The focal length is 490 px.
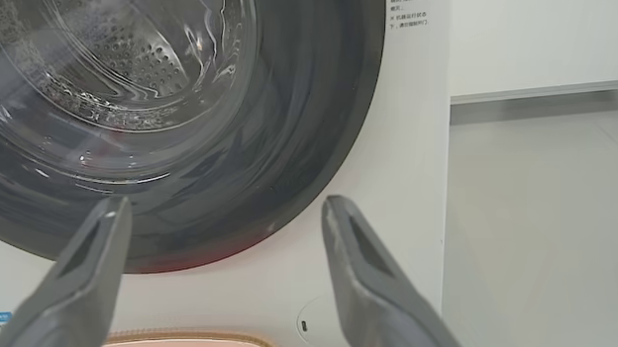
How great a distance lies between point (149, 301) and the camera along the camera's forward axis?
0.547 m

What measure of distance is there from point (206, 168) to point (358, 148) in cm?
14.4

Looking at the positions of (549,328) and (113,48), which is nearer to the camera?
(113,48)

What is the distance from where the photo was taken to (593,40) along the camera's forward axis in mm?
1052

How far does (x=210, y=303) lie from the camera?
55.3 cm

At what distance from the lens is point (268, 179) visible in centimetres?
45.1

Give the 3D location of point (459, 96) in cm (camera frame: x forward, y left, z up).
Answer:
(112.0, -32.0, 16.6)

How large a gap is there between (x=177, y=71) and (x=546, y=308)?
58.5cm

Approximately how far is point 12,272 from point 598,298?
0.770 m

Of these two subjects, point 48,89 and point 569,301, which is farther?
point 569,301

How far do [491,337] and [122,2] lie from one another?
60.3 cm

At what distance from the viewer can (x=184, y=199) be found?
0.466 m

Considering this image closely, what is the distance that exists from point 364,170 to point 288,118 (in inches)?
3.89

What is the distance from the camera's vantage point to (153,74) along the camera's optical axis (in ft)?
1.528

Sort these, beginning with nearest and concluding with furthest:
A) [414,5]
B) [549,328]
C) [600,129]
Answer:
[414,5] < [549,328] < [600,129]

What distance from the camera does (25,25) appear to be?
0.437 meters

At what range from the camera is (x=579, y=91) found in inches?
43.90

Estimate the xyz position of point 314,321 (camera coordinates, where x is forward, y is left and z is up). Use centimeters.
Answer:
(57.7, -0.5, -17.7)

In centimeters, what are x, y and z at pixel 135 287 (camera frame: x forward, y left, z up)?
(53.1, 19.9, -13.0)

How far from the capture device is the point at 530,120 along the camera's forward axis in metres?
1.195

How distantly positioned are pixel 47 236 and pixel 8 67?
0.570 ft

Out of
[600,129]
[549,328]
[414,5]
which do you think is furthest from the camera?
[600,129]

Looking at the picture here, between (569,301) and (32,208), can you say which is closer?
(32,208)
